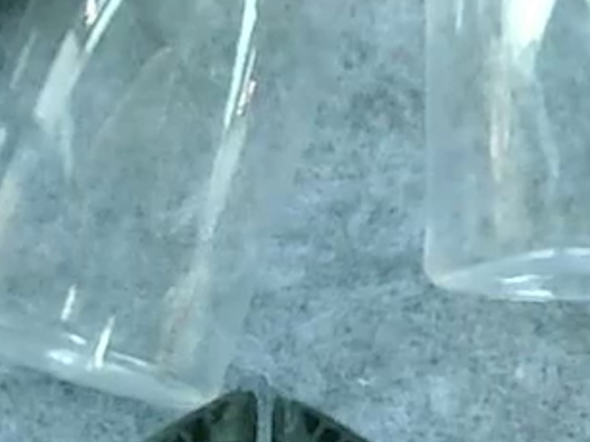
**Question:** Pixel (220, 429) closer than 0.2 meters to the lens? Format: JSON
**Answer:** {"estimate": true}

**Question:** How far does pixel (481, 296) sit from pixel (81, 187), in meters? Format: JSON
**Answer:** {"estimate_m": 0.067}

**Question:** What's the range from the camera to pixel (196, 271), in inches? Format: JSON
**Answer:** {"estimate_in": 5.5}

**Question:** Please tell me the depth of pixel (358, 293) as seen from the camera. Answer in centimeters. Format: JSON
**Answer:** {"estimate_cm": 13.6}

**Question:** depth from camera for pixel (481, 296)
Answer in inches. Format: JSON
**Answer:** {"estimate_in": 5.3}

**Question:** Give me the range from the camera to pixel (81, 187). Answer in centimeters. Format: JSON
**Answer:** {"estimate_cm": 14.4}

